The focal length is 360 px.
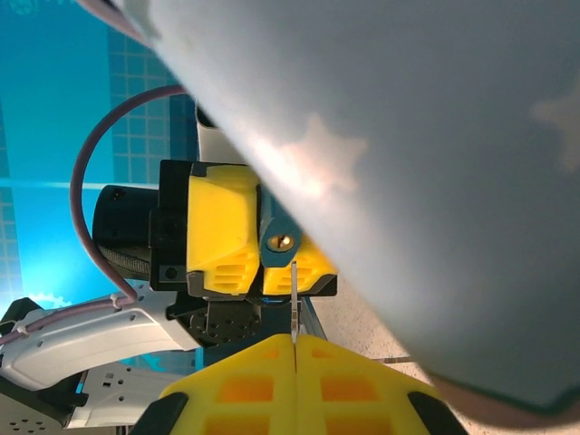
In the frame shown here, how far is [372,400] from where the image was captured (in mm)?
64

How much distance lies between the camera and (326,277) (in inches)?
5.78

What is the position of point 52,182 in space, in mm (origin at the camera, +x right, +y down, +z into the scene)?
(-468, -76, 688)

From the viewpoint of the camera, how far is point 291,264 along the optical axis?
0.412 ft

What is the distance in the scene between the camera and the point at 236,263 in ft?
0.400

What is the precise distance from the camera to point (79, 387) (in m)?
0.385

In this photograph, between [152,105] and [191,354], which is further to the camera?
[191,354]

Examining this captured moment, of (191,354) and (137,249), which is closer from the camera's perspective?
(137,249)

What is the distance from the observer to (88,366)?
33.8 centimetres

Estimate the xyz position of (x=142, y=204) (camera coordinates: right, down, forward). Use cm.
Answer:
(-10.2, -1.2, 24.3)

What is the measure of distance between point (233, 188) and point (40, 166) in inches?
29.09

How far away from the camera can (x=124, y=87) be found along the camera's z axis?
0.672 metres

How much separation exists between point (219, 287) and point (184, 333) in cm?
18.3

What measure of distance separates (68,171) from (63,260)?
7.25 inches

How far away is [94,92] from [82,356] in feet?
1.740

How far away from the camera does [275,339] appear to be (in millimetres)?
87

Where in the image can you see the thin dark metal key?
(294,304)

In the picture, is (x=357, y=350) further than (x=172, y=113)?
No

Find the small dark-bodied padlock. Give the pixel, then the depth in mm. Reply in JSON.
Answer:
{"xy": [274, 249], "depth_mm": 107}
